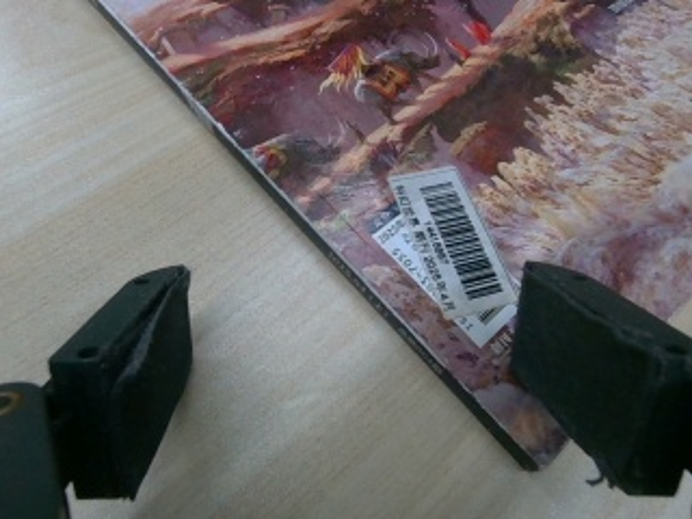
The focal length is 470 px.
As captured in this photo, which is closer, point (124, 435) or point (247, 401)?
point (124, 435)

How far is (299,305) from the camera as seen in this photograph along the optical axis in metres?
0.11

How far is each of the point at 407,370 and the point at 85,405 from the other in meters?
0.07

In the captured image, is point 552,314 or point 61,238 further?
point 61,238

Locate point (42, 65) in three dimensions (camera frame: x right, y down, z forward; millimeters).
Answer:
(-92, -59, 136)

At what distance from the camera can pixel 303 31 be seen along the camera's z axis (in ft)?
0.48

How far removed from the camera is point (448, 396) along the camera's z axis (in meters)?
0.11

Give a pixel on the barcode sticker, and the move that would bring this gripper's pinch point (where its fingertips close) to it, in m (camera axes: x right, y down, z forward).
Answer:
(450, 243), offset (0.023, -0.011, 0.002)

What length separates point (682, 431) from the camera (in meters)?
0.06

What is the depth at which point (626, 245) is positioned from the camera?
0.12 metres

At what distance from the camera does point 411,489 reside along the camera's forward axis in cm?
9.7

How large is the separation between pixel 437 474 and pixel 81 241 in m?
0.10

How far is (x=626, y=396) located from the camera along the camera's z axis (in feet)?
0.22

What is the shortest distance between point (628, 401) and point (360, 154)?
0.272 feet

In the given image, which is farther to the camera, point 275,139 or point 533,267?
point 275,139

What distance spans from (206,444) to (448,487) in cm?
5.1

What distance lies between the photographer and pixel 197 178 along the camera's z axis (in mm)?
124

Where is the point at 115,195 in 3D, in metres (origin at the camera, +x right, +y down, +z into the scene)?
(-0.060, -0.017, 0.119)
